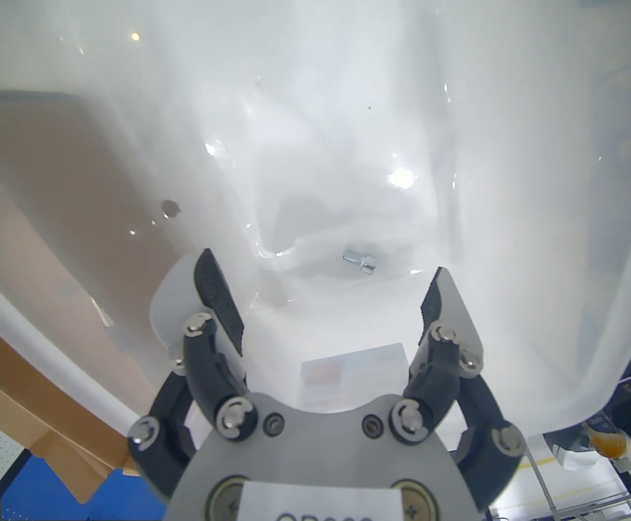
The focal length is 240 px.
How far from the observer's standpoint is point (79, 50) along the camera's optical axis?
108 mm

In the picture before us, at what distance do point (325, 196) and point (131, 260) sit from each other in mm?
155

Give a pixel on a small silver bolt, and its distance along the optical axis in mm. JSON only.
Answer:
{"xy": [360, 261], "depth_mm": 162}

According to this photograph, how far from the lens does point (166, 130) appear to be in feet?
0.423

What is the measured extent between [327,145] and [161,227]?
12.2cm

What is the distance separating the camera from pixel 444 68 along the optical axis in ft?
0.350

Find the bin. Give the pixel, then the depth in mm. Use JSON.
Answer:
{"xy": [443, 148], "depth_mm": 125}

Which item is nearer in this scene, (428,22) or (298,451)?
(298,451)

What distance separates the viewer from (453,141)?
123 millimetres

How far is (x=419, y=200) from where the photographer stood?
0.141 m

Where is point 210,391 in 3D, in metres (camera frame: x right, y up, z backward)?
(-0.031, -0.039, -0.069)

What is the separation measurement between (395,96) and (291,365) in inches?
8.89

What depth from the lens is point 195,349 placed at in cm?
7.8

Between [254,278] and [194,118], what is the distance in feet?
0.350

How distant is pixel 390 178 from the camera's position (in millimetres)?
135

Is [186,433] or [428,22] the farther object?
[428,22]

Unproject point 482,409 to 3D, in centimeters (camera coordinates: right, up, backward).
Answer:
(5.4, -4.7, -7.1)

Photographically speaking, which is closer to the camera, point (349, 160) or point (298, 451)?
point (298, 451)

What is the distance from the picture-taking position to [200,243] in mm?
166
